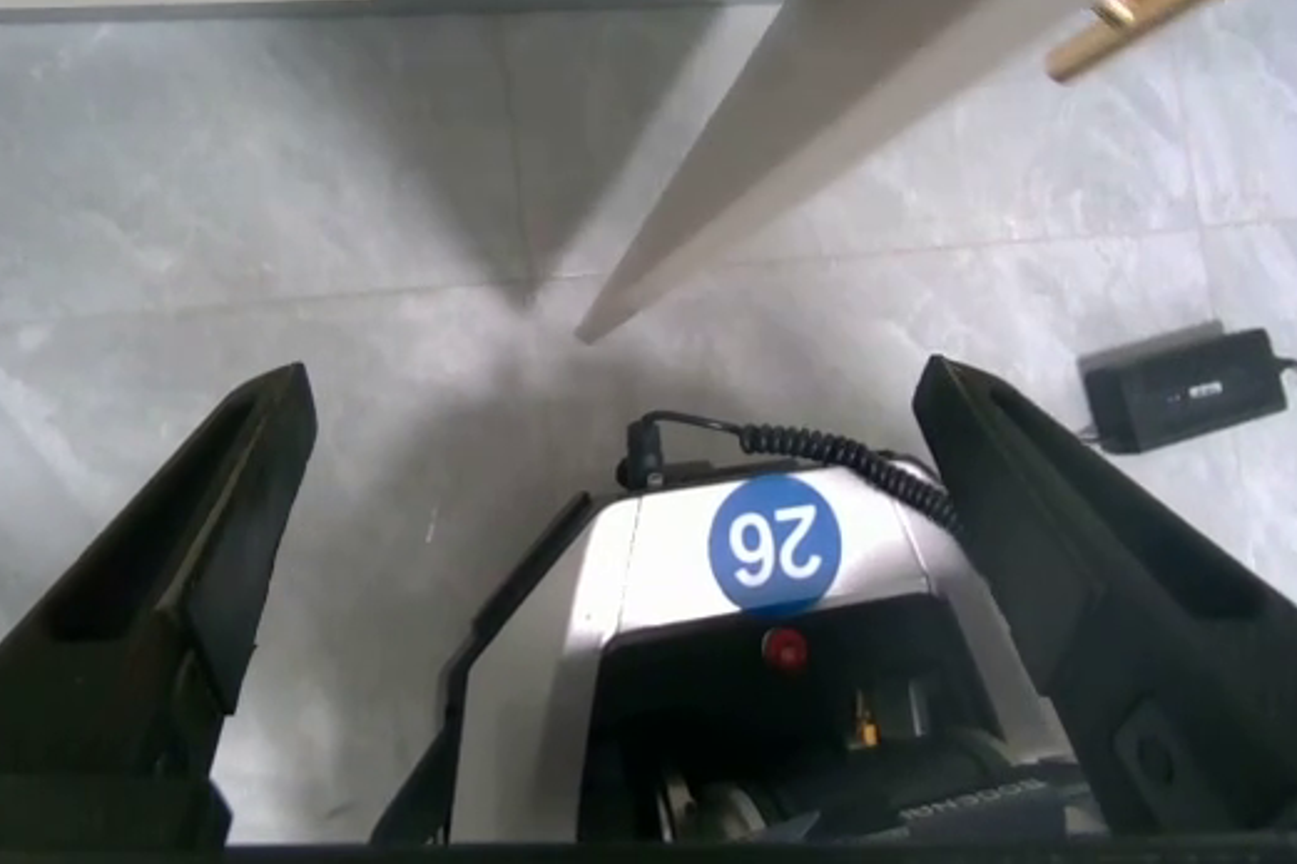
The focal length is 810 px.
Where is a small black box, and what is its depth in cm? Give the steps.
Position in the image: (1181, 384)
Edges: (1089, 411), (1281, 358)
Apparent size = √((1281 − 1089)² + (411 − 358)²) = 199 px
Physical size ≈ 21.9 cm
Depth = focal length × physical size / apparent size = 810 × 21.9 / 199 = 89.1 cm
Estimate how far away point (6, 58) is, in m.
0.661
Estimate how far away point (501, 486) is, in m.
0.752
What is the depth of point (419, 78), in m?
0.716
